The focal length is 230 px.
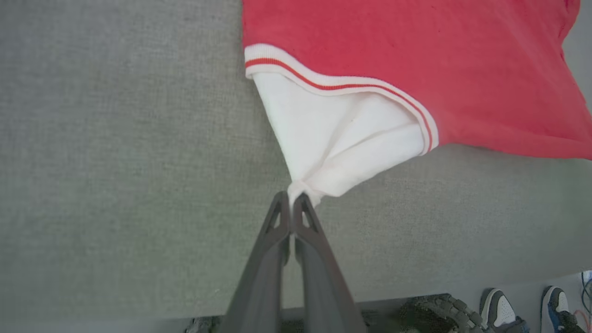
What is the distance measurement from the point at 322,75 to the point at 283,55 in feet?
0.092

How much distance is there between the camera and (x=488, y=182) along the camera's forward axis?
209 mm

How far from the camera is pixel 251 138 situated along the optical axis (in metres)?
0.153

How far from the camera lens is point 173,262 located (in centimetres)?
14.0

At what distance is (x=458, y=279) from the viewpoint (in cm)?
20.5

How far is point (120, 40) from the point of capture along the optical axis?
0.138 meters

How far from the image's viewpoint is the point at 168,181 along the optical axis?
0.140m

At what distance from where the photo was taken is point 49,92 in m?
0.126

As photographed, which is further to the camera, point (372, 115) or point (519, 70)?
point (519, 70)

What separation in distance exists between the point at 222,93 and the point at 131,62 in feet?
0.189

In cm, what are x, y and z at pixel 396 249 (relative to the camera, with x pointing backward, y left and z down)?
(-18.5, -8.3, 7.4)

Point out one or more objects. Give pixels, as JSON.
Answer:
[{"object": "knobby tyre", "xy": [439, 314]}]

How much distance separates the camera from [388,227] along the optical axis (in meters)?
0.179

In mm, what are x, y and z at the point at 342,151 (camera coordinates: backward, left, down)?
(-144, -30, -5)

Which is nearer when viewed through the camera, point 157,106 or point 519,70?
point 157,106

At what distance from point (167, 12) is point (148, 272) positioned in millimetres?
168

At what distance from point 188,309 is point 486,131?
10.55 inches
